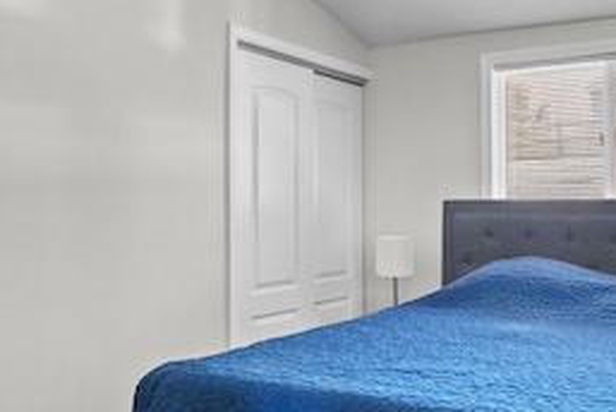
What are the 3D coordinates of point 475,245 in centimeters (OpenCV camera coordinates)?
(90, 21, 369)

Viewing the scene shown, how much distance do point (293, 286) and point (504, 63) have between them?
1.64m

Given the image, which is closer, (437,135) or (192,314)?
(192,314)

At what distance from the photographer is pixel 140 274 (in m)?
2.90

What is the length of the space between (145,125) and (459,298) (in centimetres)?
148

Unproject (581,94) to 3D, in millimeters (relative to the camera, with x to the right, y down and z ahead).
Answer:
(1437, -580, 3591)

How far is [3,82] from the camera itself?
246cm

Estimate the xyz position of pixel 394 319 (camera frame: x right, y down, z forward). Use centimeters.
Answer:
(35, 45, 273)

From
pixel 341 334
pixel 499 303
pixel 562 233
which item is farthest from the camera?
pixel 562 233

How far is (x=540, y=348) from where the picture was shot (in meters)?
2.11

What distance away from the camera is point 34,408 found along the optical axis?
251 centimetres

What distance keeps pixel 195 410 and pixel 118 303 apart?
1.12m

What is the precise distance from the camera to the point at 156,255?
9.75 feet

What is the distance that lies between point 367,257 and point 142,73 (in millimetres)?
1828

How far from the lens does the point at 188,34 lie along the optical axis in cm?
312

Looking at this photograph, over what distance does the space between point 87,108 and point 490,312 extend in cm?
174

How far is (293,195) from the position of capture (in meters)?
3.70

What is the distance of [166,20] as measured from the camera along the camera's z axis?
119 inches

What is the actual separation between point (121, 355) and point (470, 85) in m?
2.29

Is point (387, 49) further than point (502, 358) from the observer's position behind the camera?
Yes

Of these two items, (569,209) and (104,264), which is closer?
(104,264)

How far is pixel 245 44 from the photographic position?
135 inches

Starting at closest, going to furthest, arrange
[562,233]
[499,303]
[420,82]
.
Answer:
[499,303]
[562,233]
[420,82]
